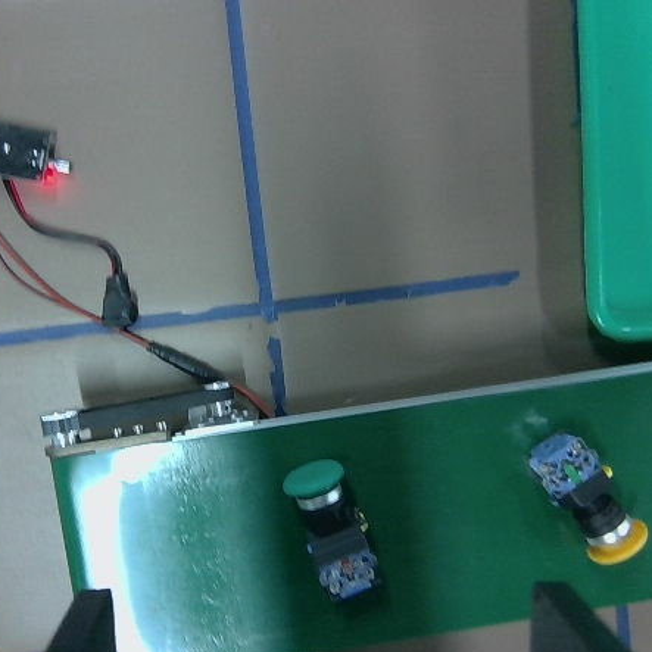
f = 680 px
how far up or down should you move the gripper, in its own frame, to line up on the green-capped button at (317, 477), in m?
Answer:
down: 0.049 meters
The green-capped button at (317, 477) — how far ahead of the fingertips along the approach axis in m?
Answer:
0.263 meters
